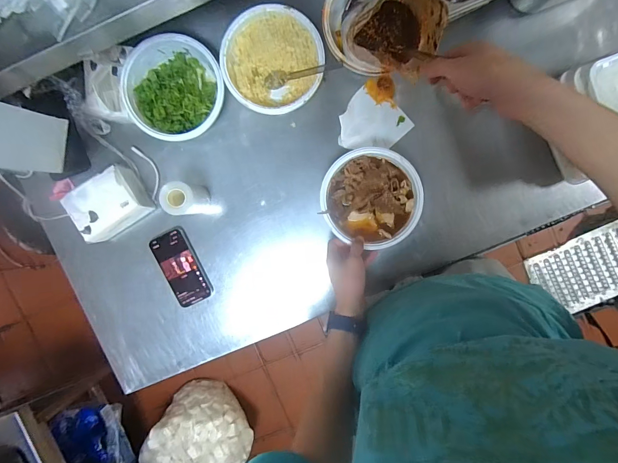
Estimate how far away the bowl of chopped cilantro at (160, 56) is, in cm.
58.0
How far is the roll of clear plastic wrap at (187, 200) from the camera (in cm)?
58.2
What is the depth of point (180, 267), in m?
0.625
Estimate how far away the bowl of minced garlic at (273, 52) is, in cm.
57.5
